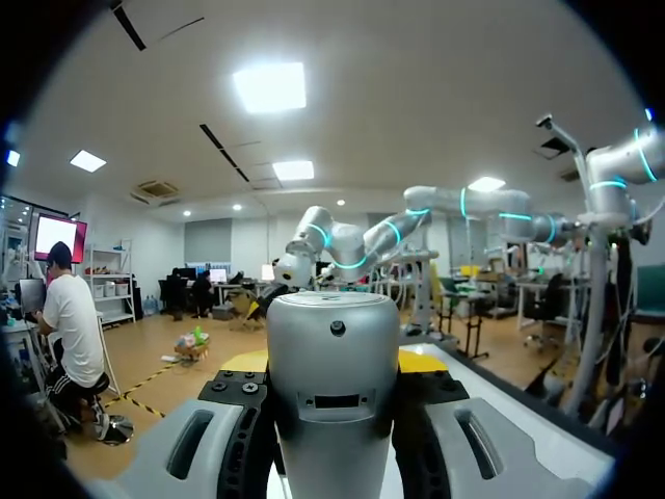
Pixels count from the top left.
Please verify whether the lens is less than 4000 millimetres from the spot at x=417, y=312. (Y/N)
Y
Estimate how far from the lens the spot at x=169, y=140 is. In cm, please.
177.8 centimetres
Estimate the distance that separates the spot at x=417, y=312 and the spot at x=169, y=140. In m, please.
3.602 metres
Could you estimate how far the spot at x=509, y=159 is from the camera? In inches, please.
94.8 inches
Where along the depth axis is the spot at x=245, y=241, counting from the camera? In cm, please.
493.7 centimetres
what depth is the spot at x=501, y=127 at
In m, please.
1.731 metres
